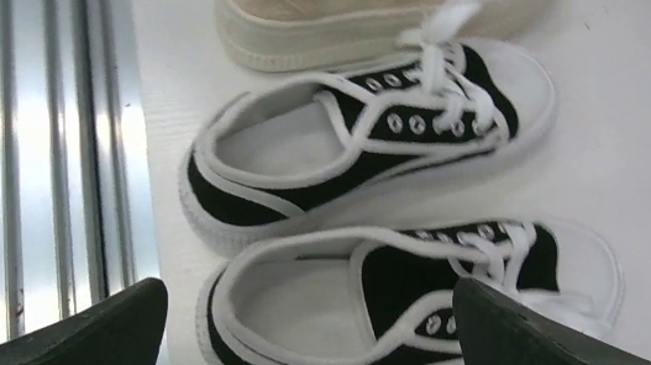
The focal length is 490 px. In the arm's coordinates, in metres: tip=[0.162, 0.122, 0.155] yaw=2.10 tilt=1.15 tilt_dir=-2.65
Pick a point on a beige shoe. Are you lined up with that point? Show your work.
Beige shoe: pixel (332, 5)
Spot straight below the gripper: (293, 326)
Gap right in the image ≈ 0.020 m
Gap up in the image ≈ 0.188 m
Image right, in the arm's axes = (cos(yaw), sin(yaw)) = (cos(2.10), sin(2.10)) = (-0.505, 0.863)
Image up, in the arm's axes = (-sin(yaw), cos(yaw)) = (-0.863, -0.505)
Move = gap right · image right + gap up · image up = 0.020 · (-0.505, 0.863) + 0.188 · (-0.863, -0.505) = (-0.172, -0.078) m
Goal = tip + move = (0.162, 0.122) + (-0.172, -0.078) = (-0.010, 0.044) m
Distance to move = √((-0.172)² + (-0.078)²) = 0.189 m
Lined up (within 0.02 m)? 0.189 ≥ 0.02, so no
